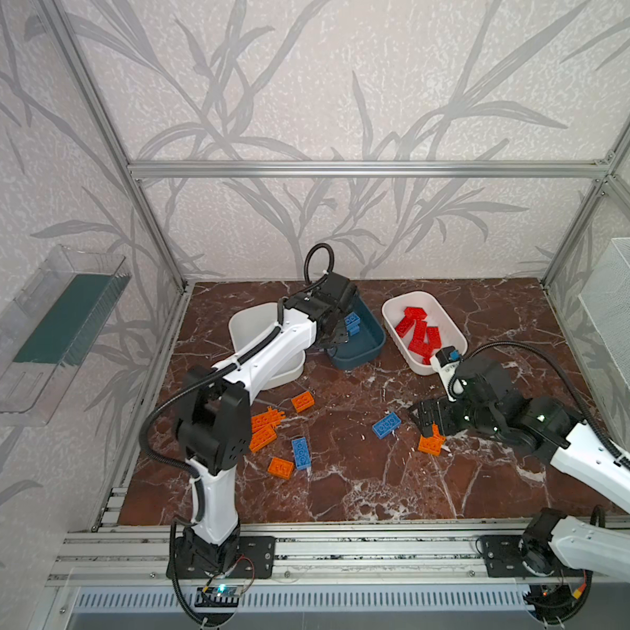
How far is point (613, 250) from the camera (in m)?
0.791
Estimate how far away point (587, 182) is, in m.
1.011
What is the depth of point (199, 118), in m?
0.882
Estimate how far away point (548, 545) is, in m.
0.634
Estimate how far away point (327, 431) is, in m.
0.922
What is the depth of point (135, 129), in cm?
89.7
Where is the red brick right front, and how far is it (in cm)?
(405, 325), 108.7 cm
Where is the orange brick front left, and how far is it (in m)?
(280, 467), 0.850 m
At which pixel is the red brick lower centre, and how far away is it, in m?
(418, 345), 1.057 m
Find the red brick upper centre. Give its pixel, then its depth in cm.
(410, 314), 109.6 cm
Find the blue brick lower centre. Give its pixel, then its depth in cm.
(382, 428), 90.8 cm
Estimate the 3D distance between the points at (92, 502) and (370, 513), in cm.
61.6
